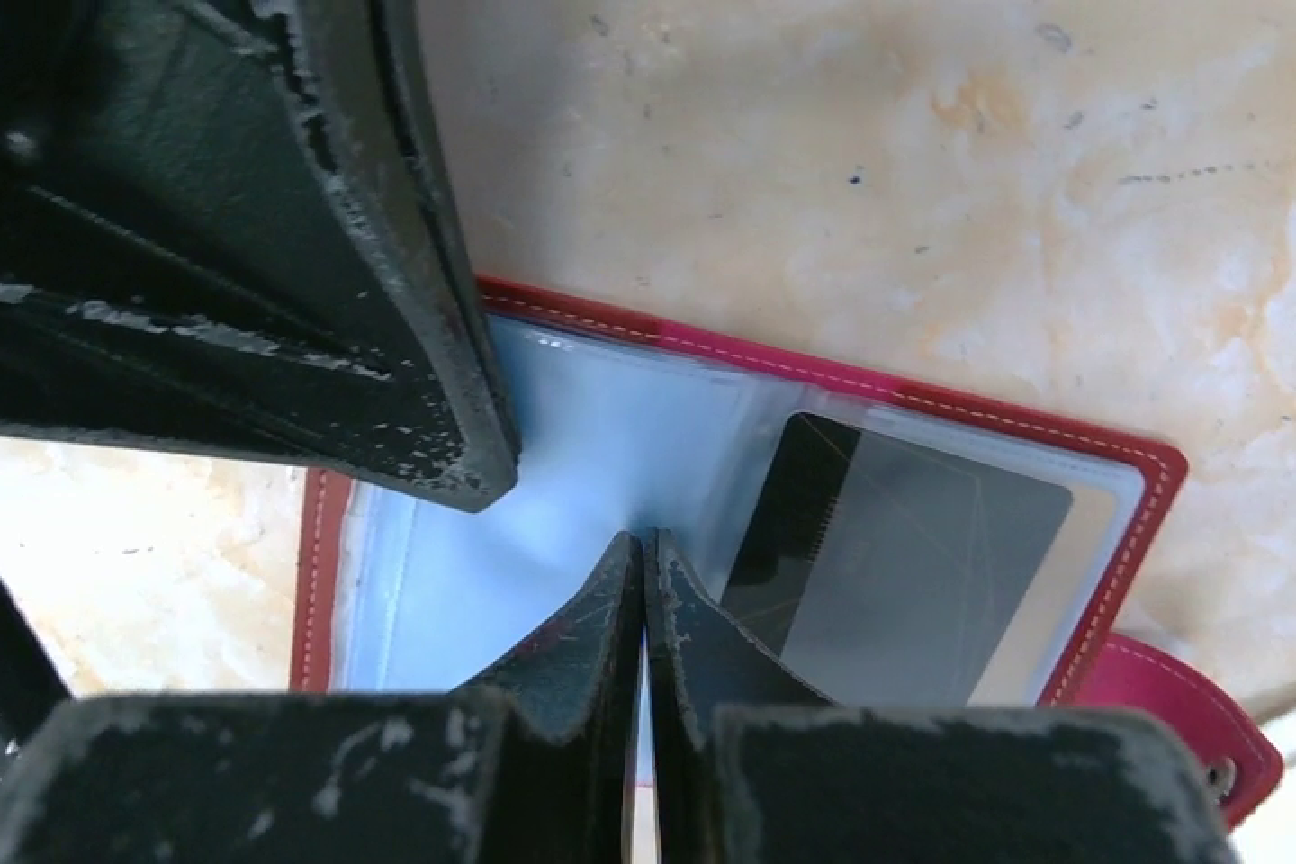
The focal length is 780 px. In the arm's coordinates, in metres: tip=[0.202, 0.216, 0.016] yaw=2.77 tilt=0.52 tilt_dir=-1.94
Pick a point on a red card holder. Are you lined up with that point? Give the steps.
Red card holder: pixel (1113, 674)
Going straight down, the gripper lands at: (646, 531)
Offset right in the image ≈ 0.096 m
Offset up in the image ≈ -0.029 m
Image right, in the arm's axes = (cos(yaw), sin(yaw)) = (cos(2.77), sin(2.77)) = (-0.932, 0.363)
Image up, in the arm's axes = (-sin(yaw), cos(yaw)) = (-0.363, -0.932)
Move = offset right × image right + offset up × image up = 0.096 × (-0.932, 0.363) + (-0.029) × (-0.363, -0.932) = (-0.079, 0.062) m
Goal = tip + move = (0.202, 0.216) + (-0.079, 0.062) = (0.123, 0.278) m
Distance to move = √((-0.079)² + 0.062²) = 0.100 m
Lined up (within 0.02 m)? 0.100 ≥ 0.02, so no
